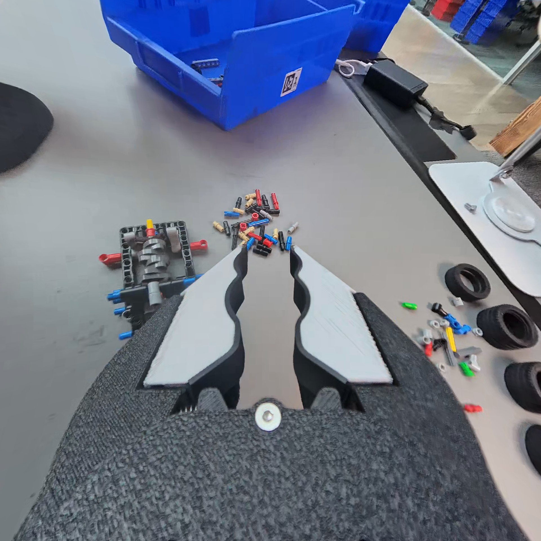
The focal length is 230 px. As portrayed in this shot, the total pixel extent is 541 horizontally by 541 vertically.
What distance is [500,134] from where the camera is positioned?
6.036 ft

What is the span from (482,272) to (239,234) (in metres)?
0.275

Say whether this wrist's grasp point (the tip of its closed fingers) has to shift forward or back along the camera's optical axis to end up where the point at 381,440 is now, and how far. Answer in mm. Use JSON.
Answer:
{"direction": "back", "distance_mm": 105}

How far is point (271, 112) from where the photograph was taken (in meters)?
0.347

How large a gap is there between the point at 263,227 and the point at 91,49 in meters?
0.386

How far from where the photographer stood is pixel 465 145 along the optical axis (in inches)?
16.22

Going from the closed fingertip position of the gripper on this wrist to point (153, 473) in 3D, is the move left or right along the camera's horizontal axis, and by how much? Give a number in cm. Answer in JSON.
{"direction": "left", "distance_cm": 2.2}

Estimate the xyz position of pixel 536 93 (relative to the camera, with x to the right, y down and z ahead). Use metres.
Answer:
(3.162, -2.099, 2.699)

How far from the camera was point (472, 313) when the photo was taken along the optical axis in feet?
0.803

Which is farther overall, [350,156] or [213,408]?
[350,156]

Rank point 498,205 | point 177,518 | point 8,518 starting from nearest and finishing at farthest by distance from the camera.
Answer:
point 177,518
point 8,518
point 498,205

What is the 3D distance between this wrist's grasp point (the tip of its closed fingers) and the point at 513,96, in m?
4.122

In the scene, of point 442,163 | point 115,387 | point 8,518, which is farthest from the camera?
point 442,163

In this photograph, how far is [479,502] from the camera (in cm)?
4.3

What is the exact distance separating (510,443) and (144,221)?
14.97 inches

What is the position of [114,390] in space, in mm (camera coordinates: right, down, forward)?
(-42, 32, 60)

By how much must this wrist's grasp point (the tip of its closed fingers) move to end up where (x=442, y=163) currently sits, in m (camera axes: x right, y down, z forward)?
(0.275, -0.156, 0.210)

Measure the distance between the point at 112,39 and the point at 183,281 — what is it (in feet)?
1.234

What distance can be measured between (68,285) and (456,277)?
370mm

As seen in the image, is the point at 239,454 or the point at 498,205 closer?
the point at 239,454

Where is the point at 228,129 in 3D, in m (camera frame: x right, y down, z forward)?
(-0.057, -0.189, 0.304)

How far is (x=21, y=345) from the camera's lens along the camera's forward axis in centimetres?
16.0

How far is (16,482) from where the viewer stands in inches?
5.15

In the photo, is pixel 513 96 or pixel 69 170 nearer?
pixel 69 170

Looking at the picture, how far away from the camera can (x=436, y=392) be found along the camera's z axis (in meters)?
0.061

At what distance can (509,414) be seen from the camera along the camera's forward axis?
0.664ft

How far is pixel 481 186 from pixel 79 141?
0.549m
